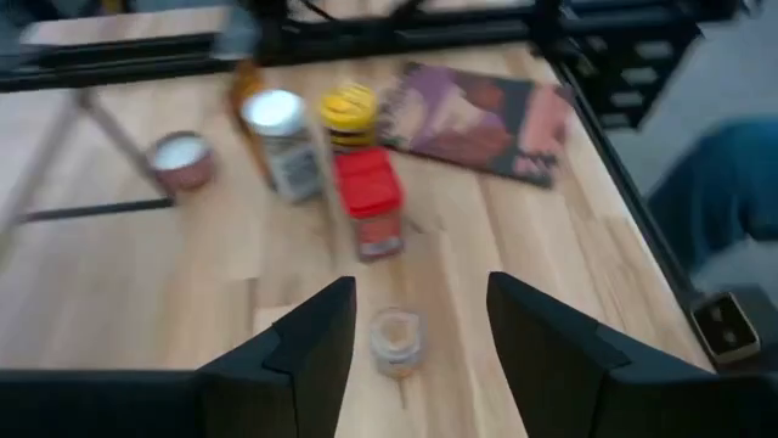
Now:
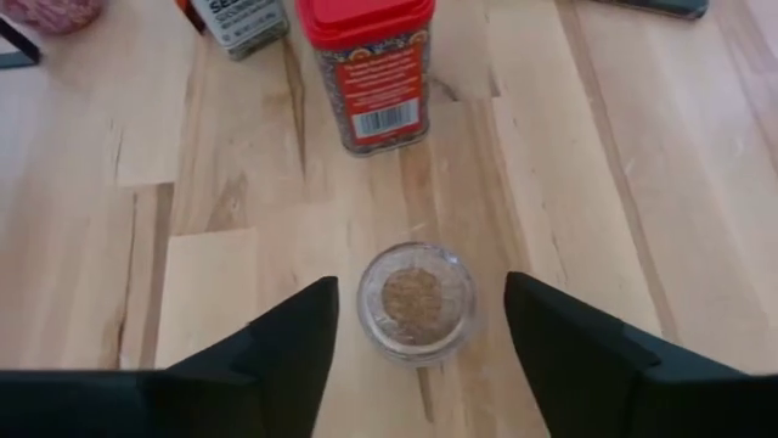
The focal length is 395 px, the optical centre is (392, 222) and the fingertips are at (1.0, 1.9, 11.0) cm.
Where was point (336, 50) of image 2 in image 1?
[358, 218]
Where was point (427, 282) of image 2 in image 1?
[403, 324]
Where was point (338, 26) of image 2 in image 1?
[360, 209]
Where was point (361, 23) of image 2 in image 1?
[370, 208]
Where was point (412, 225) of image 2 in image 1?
[394, 302]
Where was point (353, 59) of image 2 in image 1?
[366, 221]
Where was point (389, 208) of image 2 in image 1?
[382, 293]
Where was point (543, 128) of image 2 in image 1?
[468, 250]
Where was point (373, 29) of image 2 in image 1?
[376, 210]
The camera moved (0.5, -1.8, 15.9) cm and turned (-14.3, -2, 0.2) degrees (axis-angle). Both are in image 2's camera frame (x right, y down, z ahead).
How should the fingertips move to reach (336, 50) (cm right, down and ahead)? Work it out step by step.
Match in image 1: (358, 218)
Lens distortion: small
Corrected for the turn = (358, 218) rotated by (14.3, 2, -0.2) degrees = (371, 117)
Shift in y = 117 - 50 = 67 px
Pixels from centre = 117 - 222 = -105 px
Depth = (focal length * move down - pixels from centre * move ahead) / shift = (395 * (-1.8) - (-105) * 15.9) / 67 = (-711 - (-1669.5)) / 67 = 958.5 / 67 = 14.3 cm
Right of the camera = (x - centre x) * depth / focal length = (336 - 392) * 14.3 / 395 = -2.0 cm
Down from the camera = (y - centre y) * depth / focal length = (50 - 222) * 14.3 / 395 = -6.2 cm
From the fingertips = (right, down, depth) - fingertips = (-2.0, -6.2, 14.3) - (1.0, 1.9, 11.0) = (-3.0, -8.1, 3.3) cm
Between the fingers? no
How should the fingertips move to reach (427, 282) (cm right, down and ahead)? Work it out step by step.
Match in image 1: (403, 324)
Lens distortion: small
Corrected for the turn = (403, 324) rotated by (14.3, 2, -0.2) degrees = (416, 223)
Shift in y = 223 - 282 = -59 px
Pixels from centre = 223 - 222 = 1 px
Depth = (focal length * move down - pixels from centre * move ahead) / shift = (395 * (-1.8) - 1 * 15.9) / (-59) = (-711 - 15.9) / (-59) = -726.9 / (-59) = 12.3 cm
Right of the camera = (x - centre x) * depth / focal length = (427 - 392) * 12.3 / 395 = 1.1 cm
Down from the camera = (y - centre y) * depth / focal length = (282 - 222) * 12.3 / 395 = 1.9 cm
From the fingertips = (right, down, depth) - fingertips = (1.1, 1.9, 12.3) - (1.0, 1.9, 11.0) = (0.1, 0.0, 1.3) cm
Between the fingers? maybe
